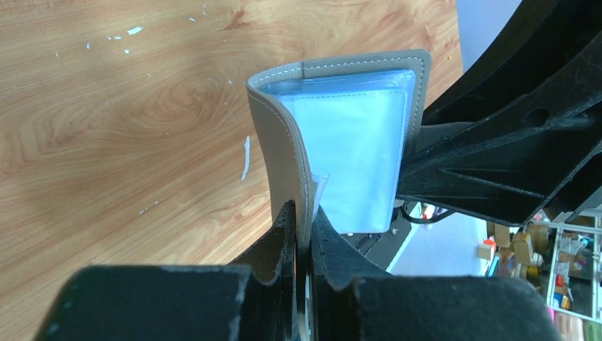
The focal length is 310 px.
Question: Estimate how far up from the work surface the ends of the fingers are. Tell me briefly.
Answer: The tips are 9.2 centimeters up.

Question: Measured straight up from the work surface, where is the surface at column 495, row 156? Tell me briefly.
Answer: Its height is 16.0 centimeters.

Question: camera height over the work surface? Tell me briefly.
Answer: It's 19.3 centimeters up.

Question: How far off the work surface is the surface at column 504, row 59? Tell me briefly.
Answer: Its height is 16.2 centimeters.

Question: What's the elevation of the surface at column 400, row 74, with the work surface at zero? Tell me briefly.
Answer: It's 13.2 centimeters up.

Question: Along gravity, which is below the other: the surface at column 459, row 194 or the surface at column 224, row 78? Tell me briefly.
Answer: The surface at column 224, row 78 is lower.

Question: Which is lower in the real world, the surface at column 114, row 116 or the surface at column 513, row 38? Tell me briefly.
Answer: It's the surface at column 114, row 116.

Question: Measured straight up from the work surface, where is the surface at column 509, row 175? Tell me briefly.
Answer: It's 16.5 centimeters up.

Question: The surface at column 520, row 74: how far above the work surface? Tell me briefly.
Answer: It's 16.7 centimeters up.

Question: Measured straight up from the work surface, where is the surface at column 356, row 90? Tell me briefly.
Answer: It's 11.6 centimeters up.

